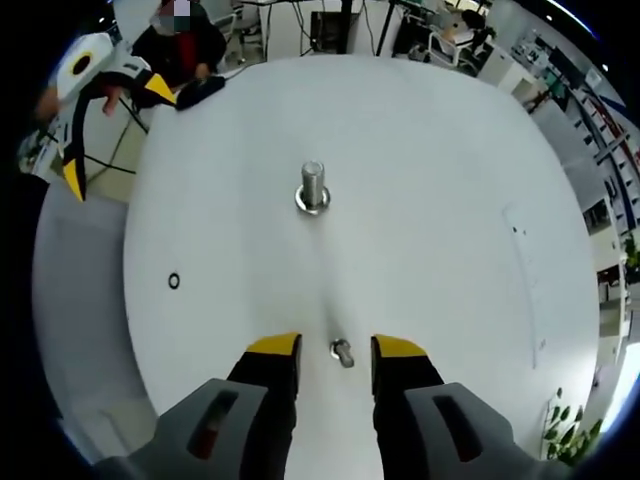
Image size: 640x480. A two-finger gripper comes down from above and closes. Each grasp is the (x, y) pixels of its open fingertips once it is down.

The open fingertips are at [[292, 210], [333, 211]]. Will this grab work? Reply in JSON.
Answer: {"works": false, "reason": "slips"}

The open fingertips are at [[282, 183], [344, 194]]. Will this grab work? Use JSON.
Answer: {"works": true}

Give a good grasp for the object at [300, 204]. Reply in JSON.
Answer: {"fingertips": [[291, 188], [335, 188]]}

